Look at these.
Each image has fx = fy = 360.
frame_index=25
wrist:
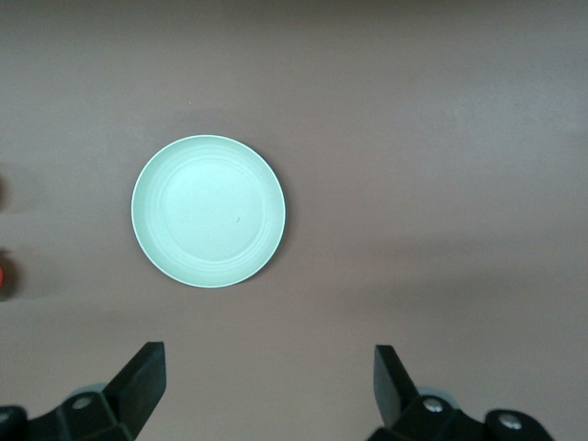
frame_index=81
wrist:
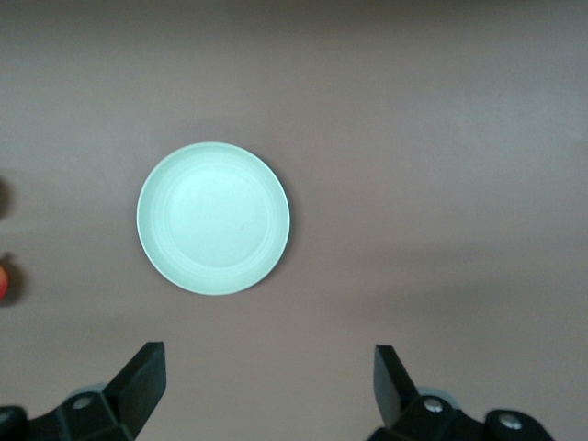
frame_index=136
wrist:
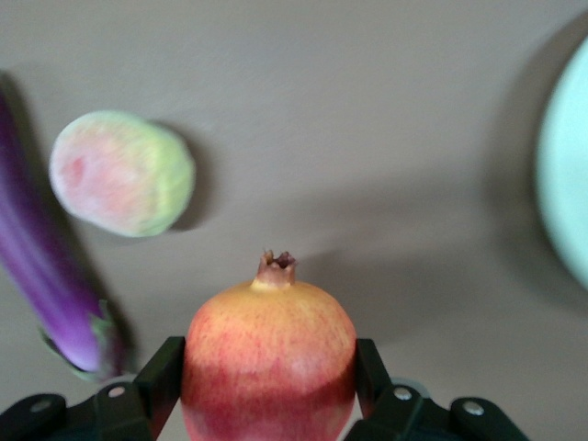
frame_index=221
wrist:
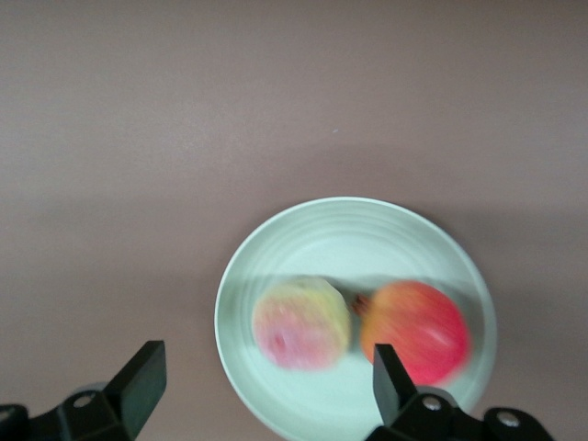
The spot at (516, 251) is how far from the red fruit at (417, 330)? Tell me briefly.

About 0.113m, straight-line.

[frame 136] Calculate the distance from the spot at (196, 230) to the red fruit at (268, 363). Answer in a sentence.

I'd say 0.154m.

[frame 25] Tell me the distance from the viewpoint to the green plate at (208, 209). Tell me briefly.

0.543m.

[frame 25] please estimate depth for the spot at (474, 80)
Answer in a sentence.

The spot at (474, 80) sits about 0.533m away.

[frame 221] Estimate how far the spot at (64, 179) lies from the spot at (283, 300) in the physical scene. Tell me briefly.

Estimated: 0.252m.

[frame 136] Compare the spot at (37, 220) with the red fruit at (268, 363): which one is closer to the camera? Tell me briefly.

The red fruit at (268, 363), it seems.

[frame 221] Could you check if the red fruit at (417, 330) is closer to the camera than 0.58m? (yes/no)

yes

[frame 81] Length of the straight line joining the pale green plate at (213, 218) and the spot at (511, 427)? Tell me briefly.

Best guess: 0.493m.

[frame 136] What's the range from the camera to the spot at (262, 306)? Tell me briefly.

Around 0.137m.

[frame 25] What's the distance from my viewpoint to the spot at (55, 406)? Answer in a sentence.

That's 0.581m.

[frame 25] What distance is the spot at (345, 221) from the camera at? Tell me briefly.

0.554m.

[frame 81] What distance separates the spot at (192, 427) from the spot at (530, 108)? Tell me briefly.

About 0.741m.

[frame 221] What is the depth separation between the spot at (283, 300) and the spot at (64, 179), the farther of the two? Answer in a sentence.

The gap is 0.076m.

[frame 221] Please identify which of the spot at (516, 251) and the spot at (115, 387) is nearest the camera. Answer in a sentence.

That's the spot at (115, 387).

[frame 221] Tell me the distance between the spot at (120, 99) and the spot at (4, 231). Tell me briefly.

Estimated: 0.189m.

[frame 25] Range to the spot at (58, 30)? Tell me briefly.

Roughly 0.516m from the viewpoint.

